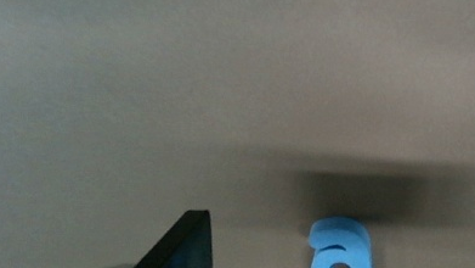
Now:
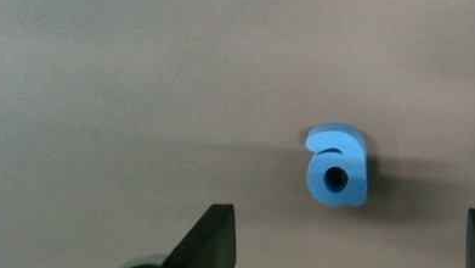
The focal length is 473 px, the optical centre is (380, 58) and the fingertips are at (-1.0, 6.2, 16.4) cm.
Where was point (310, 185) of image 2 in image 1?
out of view
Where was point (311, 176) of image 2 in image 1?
out of view
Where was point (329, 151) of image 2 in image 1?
[333, 248]
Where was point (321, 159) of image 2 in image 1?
[325, 255]
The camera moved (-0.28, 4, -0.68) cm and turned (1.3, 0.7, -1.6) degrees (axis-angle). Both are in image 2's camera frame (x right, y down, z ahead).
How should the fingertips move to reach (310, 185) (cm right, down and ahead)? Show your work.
In image 1: out of view, so can't triangulate
Depth ≈ 19.0 cm
Right of the camera = (x − centre x) × depth / focal length = (310 − 380) × 19.0 / 473 = -2.8 cm
Down from the camera = (y − centre y) × depth / focal length = (185 − 58) × 19.0 / 473 = 5.1 cm
From the fingertips = (right, down, depth) − fingertips = (-2.8, 5.1, 19.0) − (-1.0, 6.2, 16.4) = (-1.8, -1.1, 2.6) cm
Would closing now pinch that exact spot? no
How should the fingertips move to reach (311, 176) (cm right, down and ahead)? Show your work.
In image 1: out of view, so can't triangulate
Depth ≈ 18.9 cm
Right of the camera = (x − centre x) × depth / focal length = (311 − 380) × 18.9 / 473 = -2.8 cm
Down from the camera = (y − centre y) × depth / focal length = (176 − 58) × 18.9 / 473 = 4.7 cm
From the fingertips = (right, down, depth) − fingertips = (-2.8, 4.7, 18.9) − (-1.0, 6.2, 16.4) = (-1.8, -1.5, 2.5) cm
Would closing now pinch that exact spot? no
